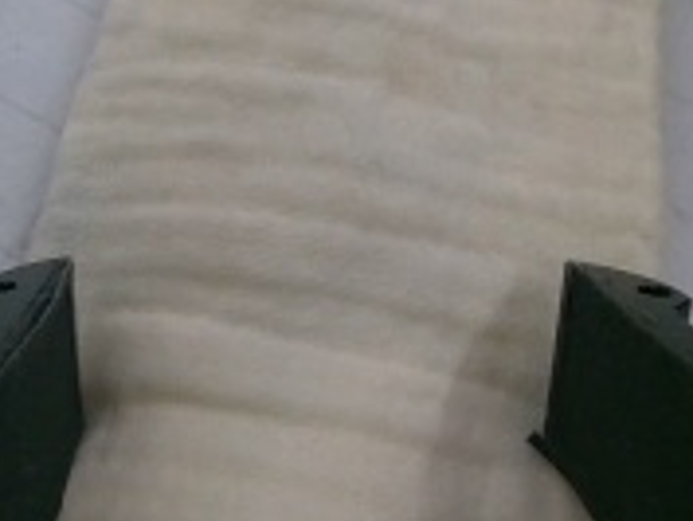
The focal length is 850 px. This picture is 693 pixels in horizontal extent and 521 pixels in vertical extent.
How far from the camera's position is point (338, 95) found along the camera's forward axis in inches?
4.07

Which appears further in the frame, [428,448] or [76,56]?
[76,56]

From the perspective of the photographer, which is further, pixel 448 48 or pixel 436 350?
pixel 448 48

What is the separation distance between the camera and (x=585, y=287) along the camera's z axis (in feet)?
0.30

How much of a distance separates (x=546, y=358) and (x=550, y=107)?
1.90 inches

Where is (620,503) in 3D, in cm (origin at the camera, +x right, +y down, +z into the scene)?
(2.5, 2.3, 8.3)

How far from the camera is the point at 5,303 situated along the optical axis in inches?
3.04

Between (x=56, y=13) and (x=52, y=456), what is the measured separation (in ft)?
0.26

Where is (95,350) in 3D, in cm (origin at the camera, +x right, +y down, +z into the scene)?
(-2.7, 1.0, 8.9)

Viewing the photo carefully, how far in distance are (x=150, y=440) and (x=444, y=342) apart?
34mm

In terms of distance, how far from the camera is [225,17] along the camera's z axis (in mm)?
104

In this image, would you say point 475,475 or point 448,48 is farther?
point 448,48

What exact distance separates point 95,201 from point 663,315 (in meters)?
0.06

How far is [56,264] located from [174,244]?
1.3 cm

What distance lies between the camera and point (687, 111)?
150 mm

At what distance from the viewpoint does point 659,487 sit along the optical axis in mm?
77

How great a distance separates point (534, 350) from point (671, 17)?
85mm

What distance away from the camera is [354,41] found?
0.11 meters

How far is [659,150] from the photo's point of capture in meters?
0.14

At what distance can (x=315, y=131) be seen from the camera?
0.331 ft

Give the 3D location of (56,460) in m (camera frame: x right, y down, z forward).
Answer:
(-0.028, 0.019, 0.079)
